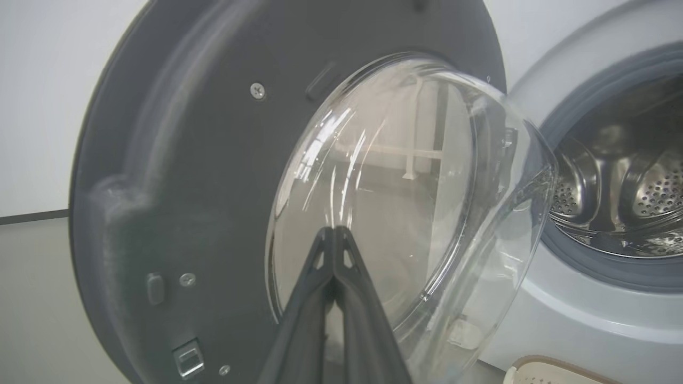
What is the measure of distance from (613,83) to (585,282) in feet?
1.022

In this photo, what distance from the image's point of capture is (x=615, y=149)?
588mm

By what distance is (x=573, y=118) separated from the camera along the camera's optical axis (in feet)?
1.171

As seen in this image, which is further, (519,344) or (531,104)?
(519,344)

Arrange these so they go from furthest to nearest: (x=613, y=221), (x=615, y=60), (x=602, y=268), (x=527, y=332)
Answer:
(x=613, y=221)
(x=527, y=332)
(x=602, y=268)
(x=615, y=60)

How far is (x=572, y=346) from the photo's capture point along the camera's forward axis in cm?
45.2

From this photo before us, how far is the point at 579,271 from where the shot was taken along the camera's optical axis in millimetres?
423

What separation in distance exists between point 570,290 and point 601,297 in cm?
4.3

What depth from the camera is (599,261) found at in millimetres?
403

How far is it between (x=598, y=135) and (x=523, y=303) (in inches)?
18.17

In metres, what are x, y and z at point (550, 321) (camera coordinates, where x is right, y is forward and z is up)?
(0.377, 0.460, -0.210)

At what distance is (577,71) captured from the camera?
0.339 meters

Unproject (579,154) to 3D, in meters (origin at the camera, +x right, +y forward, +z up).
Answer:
(0.596, 0.634, 0.130)

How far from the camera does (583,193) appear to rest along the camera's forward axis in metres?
0.660

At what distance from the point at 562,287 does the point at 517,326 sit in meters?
0.114

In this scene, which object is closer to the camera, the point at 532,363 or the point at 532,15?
the point at 532,15

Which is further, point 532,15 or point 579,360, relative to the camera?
point 579,360

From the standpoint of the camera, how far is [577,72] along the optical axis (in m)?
0.339

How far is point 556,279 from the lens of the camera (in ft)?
1.466

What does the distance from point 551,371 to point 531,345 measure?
0.165 feet

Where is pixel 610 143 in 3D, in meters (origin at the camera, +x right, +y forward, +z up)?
(0.634, 0.588, 0.149)

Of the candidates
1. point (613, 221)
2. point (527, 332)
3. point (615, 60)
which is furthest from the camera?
point (613, 221)

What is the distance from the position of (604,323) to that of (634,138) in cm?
44.2
